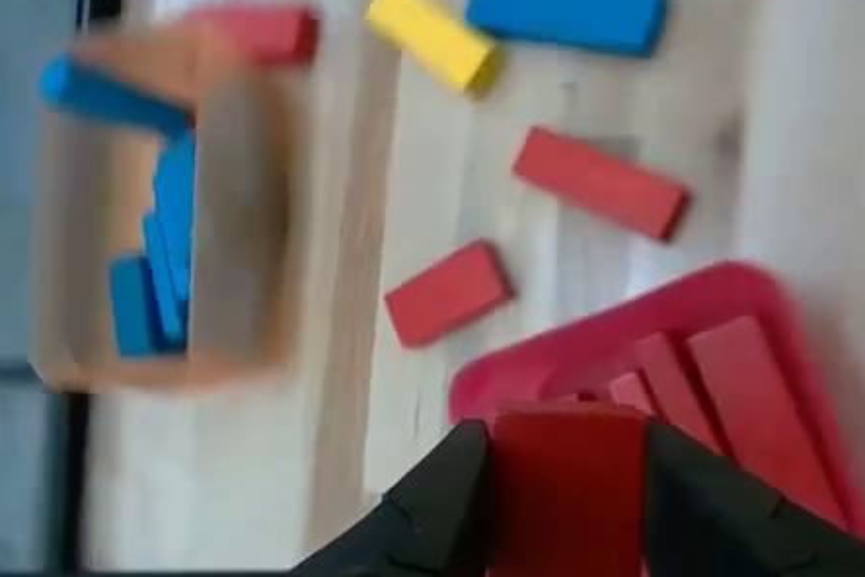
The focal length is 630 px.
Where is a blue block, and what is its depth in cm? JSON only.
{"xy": [604, 20], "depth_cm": 26.6}
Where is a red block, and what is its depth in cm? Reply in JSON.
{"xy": [622, 192], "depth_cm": 26.4}
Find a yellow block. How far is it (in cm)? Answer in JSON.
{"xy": [458, 53], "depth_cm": 29.4}
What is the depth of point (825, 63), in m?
0.245
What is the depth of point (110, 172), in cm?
39.8
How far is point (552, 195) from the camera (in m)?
0.292
